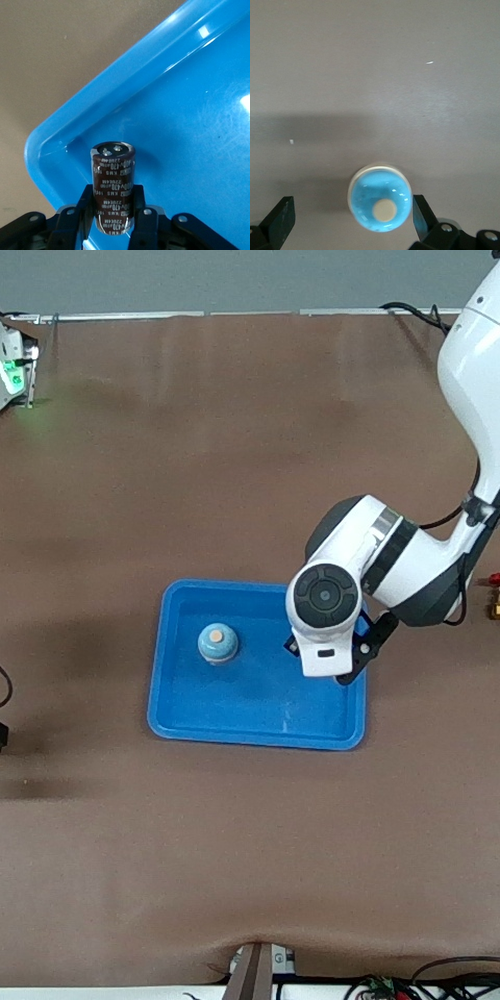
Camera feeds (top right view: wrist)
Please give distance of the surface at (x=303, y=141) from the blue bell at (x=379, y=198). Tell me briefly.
It comes to 3.9 inches.
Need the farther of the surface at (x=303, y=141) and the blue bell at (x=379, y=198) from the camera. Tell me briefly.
The surface at (x=303, y=141) is more distant.
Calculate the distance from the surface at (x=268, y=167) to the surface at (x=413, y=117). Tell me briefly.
Somewhere around 6.4 inches.
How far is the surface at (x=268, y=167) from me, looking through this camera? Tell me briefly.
Around 8.3 inches.
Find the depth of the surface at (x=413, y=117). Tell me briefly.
Roughly 8.5 inches from the viewpoint.
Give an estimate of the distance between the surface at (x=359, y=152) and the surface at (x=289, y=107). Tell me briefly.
It's about 3.5 inches.
